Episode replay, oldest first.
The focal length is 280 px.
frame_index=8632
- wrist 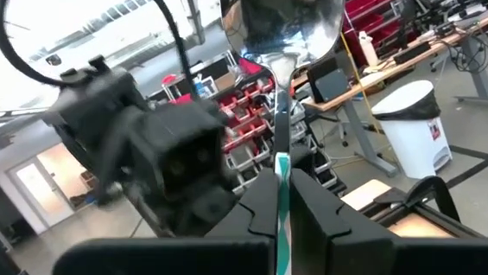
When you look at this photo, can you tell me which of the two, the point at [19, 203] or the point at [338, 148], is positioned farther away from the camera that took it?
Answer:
The point at [19, 203]
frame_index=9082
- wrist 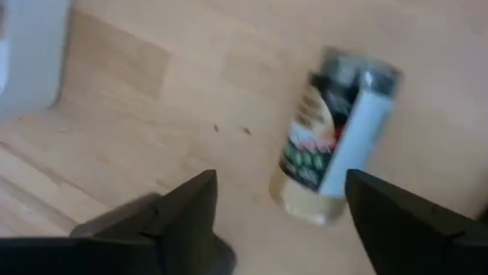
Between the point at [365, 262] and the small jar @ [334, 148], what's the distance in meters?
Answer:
Around 0.13 m
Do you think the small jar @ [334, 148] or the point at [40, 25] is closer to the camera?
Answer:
The small jar @ [334, 148]
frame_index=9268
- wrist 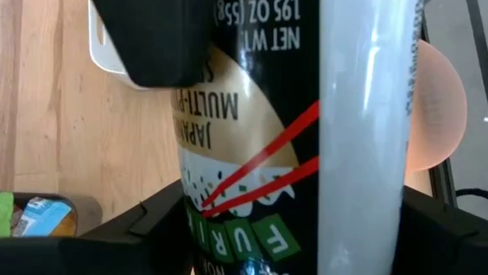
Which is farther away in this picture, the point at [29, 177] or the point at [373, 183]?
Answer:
The point at [29, 177]
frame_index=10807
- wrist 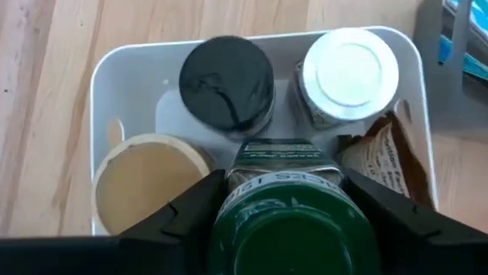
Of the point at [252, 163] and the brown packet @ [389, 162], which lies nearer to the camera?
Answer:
The point at [252, 163]
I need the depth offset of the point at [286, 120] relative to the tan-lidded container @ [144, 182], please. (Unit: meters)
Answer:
Around 0.10 m
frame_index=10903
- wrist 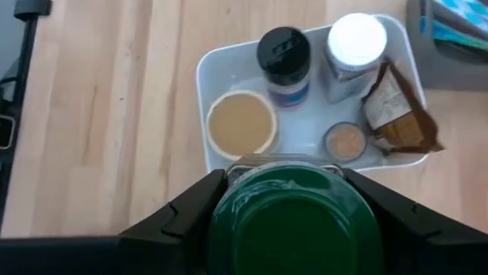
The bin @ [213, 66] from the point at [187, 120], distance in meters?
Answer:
Around 0.09 m
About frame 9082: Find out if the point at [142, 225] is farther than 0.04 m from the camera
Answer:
Yep
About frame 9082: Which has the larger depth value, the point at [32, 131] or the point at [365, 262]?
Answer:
The point at [32, 131]
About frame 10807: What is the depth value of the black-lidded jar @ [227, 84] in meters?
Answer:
Around 0.13 m
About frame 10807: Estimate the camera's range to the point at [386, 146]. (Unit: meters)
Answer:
Around 0.14 m
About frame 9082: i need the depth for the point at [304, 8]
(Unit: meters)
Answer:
Around 0.21 m
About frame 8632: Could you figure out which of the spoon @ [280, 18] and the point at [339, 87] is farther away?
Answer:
The point at [339, 87]
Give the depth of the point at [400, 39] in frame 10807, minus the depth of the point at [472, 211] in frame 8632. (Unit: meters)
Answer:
-1.38 m
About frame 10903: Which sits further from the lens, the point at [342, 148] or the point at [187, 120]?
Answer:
The point at [187, 120]
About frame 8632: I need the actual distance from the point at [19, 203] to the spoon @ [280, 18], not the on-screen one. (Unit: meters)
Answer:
Around 6.00 m
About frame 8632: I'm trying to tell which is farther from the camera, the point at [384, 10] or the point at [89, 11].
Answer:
The point at [384, 10]
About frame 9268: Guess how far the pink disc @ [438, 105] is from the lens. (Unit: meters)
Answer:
Around 0.37 m
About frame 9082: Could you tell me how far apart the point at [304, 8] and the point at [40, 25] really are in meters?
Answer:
Around 0.23 m
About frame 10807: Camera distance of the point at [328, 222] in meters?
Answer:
Around 0.07 m
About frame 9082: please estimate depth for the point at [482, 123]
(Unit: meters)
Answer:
Around 0.19 m
